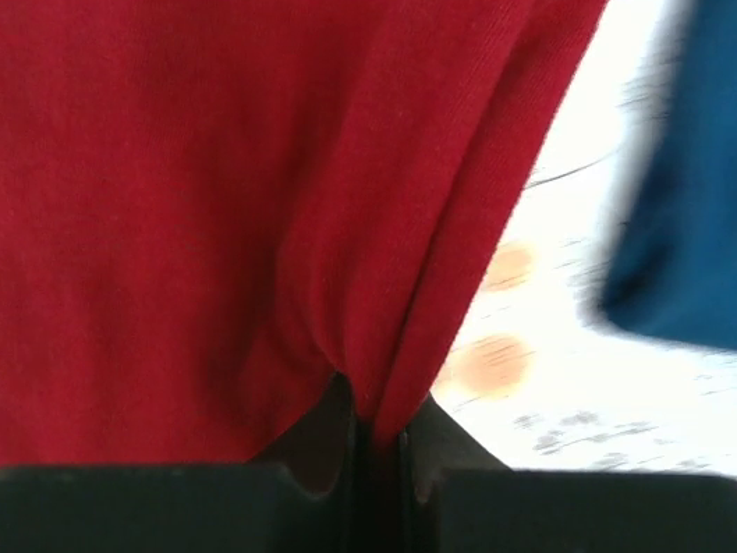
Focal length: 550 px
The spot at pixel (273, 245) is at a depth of 14.9 cm.
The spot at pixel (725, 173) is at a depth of 17.6 cm.
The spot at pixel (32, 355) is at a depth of 15.5 cm.
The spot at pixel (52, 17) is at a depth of 13.6 cm.
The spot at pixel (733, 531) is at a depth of 3.0 cm.
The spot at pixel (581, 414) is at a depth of 21.7 cm.
